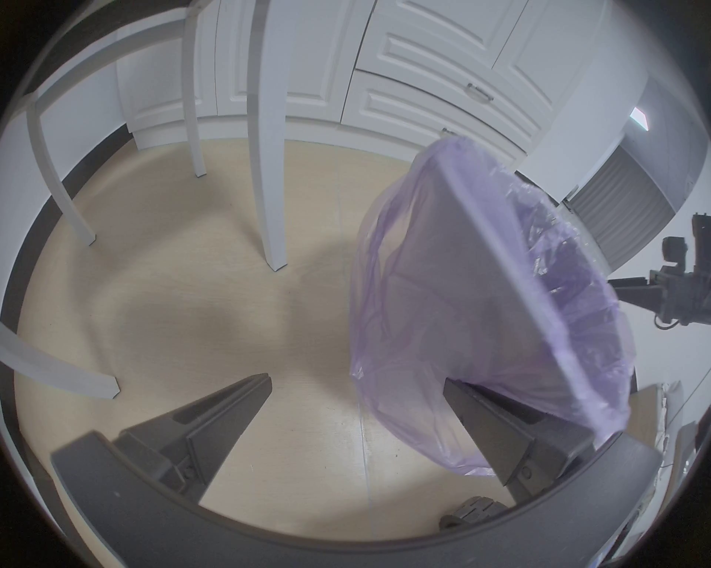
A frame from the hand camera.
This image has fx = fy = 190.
Question: Pick the farther one: point (308,340) or point (361,200).
A: point (308,340) B: point (361,200)
Answer: B

Question: In this picture, how far from the camera is point (182,263)?
A: 48cm B: 7cm C: 13cm D: 25cm
Answer: D

Question: Distance between point (341,448) and point (339,378) please
A: 13cm B: 9cm
Answer: B

